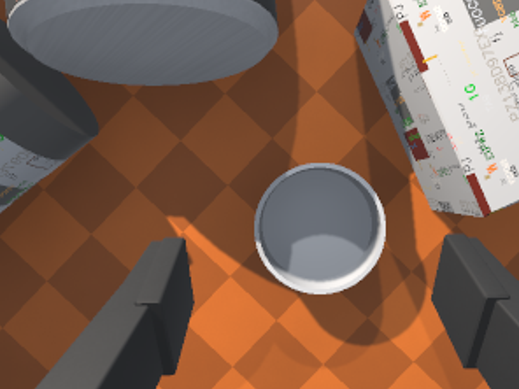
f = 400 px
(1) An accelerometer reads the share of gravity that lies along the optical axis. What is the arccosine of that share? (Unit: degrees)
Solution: 4
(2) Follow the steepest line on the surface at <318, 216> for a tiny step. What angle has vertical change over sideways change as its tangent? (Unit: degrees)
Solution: 0
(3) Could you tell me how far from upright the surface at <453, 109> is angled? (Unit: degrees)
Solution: 90
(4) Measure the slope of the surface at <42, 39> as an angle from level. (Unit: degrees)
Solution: 90
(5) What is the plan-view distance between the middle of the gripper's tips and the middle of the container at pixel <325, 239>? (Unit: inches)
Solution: 0.4
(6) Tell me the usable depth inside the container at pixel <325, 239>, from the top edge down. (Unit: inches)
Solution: 0.7
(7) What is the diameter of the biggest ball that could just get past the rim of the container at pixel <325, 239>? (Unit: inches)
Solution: 1.9
